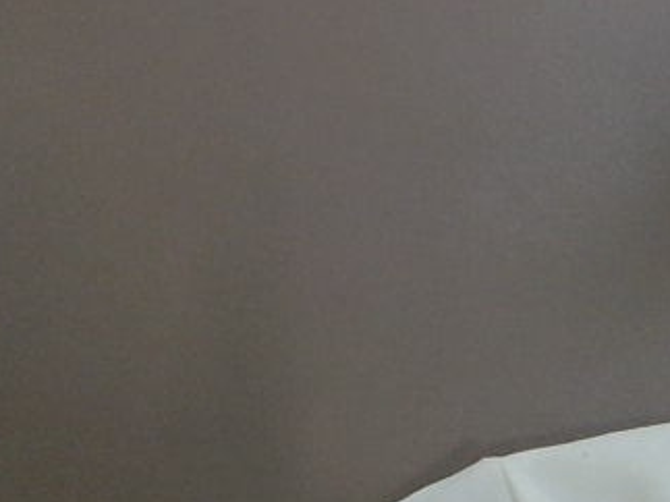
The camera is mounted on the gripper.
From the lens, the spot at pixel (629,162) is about 28.4 centimetres away.
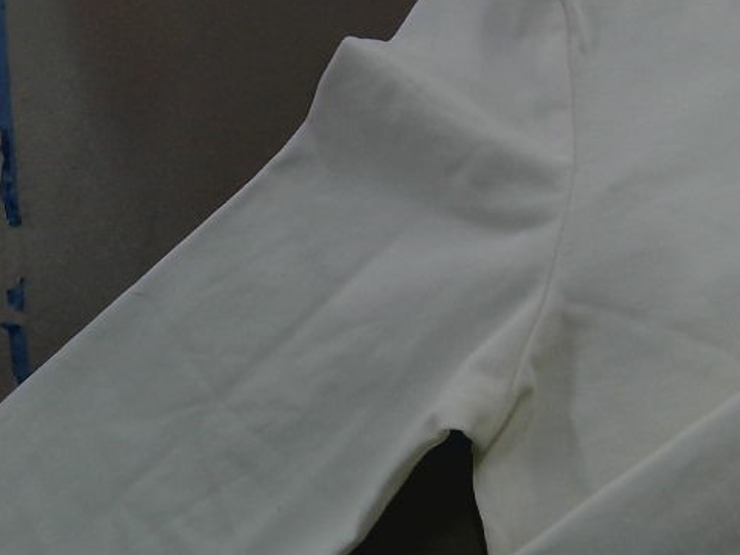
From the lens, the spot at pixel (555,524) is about 21.1 centimetres away.
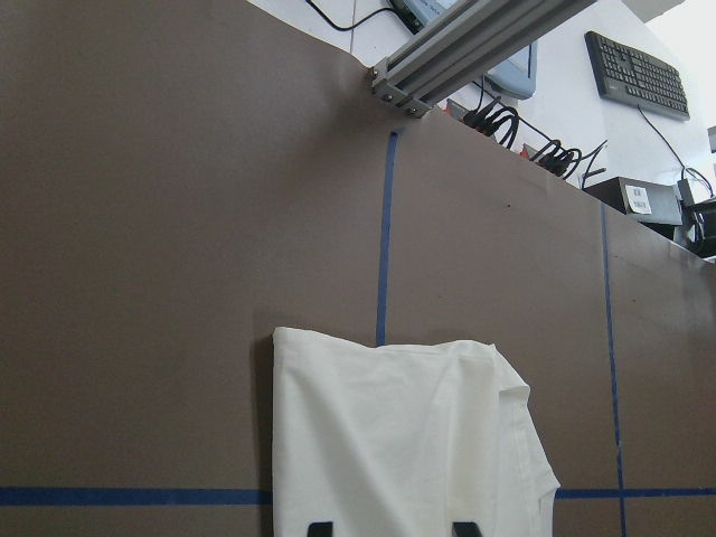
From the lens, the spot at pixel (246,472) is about 36.9 centimetres away.
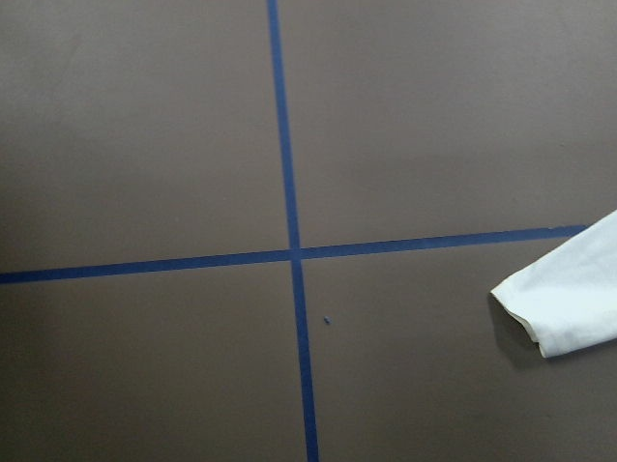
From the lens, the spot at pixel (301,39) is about 40.9 centimetres away.
